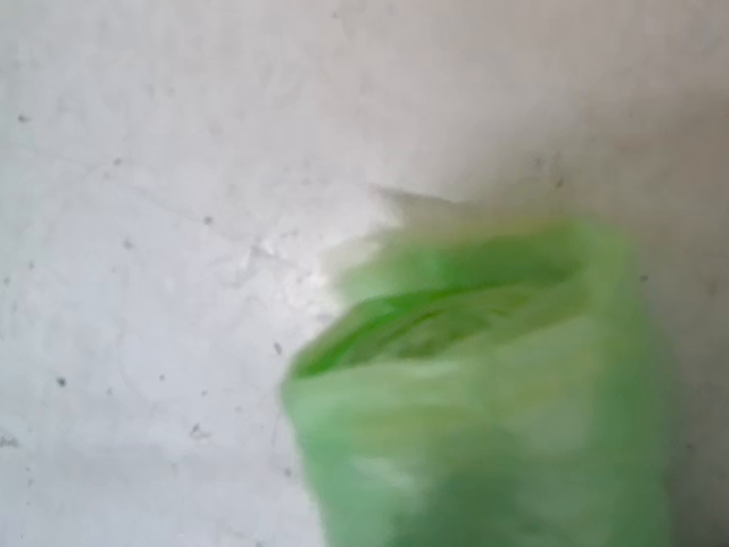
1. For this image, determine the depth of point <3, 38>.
~10.8 cm
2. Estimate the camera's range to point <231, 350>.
~11.1 cm
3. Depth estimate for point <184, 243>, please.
~10.8 cm
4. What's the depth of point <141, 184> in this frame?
~10.7 cm
